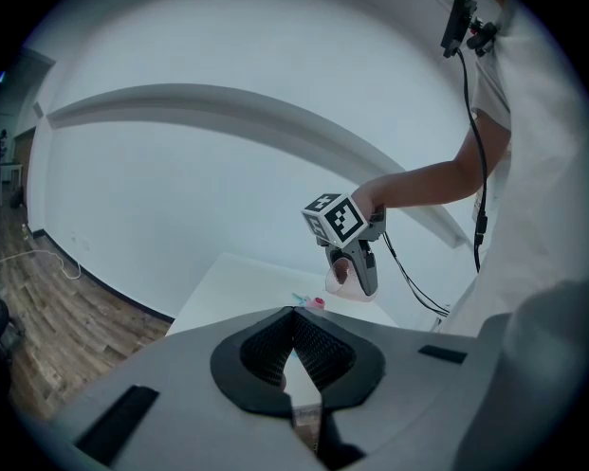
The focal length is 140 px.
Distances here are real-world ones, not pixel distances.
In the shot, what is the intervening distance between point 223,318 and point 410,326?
2.10m

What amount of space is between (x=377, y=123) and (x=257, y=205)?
737mm

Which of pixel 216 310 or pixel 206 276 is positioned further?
pixel 206 276

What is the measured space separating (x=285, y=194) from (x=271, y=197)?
0.07 m

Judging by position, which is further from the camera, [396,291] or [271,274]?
[396,291]

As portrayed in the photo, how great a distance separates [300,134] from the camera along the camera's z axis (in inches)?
25.43

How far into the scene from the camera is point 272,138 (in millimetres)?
633

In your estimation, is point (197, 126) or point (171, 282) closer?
point (197, 126)

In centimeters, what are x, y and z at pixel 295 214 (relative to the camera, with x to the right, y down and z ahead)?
(0.5, -10.9, 74.5)

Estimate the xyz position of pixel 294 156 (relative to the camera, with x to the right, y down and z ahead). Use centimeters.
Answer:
(0.0, -39.7, 67.2)

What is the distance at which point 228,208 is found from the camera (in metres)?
0.68

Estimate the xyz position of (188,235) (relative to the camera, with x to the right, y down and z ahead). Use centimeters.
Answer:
(-57.8, -0.2, 67.8)

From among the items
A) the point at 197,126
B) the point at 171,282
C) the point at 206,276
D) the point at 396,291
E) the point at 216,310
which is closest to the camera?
the point at 216,310

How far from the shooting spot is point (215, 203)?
2.181 feet

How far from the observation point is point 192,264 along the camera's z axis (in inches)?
28.29

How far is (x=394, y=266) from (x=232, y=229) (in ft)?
3.76

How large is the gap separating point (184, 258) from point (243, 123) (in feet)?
2.61

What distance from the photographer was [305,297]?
1.788 feet

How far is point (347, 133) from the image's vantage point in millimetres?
561

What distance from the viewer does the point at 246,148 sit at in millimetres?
625

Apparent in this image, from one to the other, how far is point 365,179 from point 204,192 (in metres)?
0.88

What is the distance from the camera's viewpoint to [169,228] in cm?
65.0

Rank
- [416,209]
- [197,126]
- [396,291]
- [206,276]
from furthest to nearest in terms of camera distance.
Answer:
[396,291], [416,209], [197,126], [206,276]
